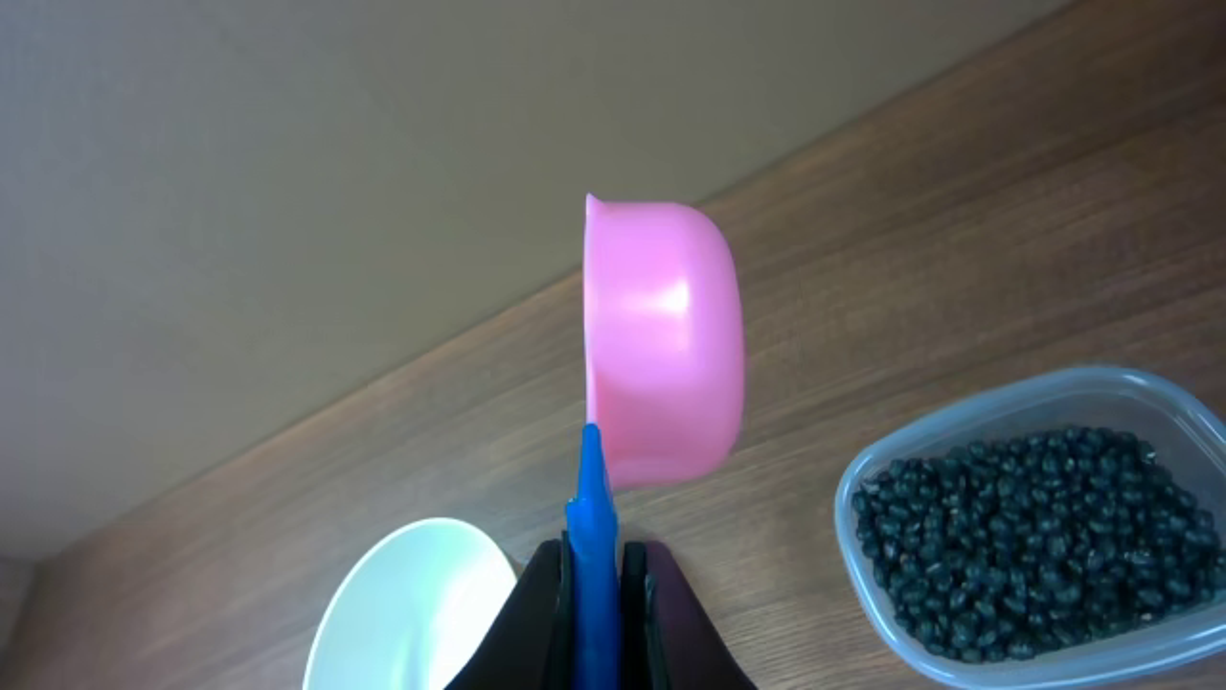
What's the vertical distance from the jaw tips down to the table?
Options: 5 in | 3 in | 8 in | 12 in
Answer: 12 in
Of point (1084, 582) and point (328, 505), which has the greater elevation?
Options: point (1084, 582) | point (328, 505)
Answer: point (1084, 582)
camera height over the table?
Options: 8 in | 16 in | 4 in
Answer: 16 in
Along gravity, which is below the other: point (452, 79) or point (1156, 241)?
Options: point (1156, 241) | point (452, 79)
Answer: point (1156, 241)
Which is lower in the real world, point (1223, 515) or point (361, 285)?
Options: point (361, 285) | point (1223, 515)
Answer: point (1223, 515)
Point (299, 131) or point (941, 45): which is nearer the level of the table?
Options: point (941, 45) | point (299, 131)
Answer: point (941, 45)
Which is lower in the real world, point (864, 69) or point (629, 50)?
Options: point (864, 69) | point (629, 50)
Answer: point (864, 69)
